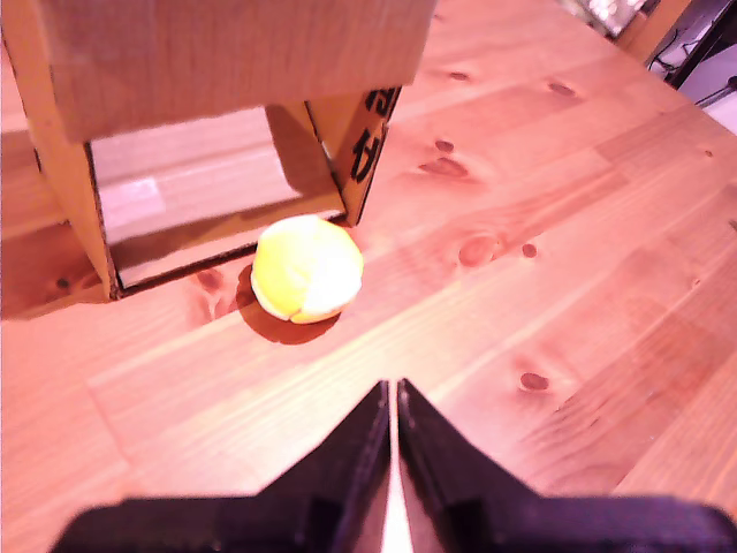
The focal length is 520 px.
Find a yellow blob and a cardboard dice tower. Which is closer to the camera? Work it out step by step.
Yellow blob: at (308, 264), depth ≈ 24.9 cm
Cardboard dice tower: at (261, 98), depth ≈ 20.9 cm
Depths: 20.9 < 24.9
Closer: cardboard dice tower
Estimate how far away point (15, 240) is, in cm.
26.8
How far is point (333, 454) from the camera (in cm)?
9.0
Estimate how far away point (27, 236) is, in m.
0.27
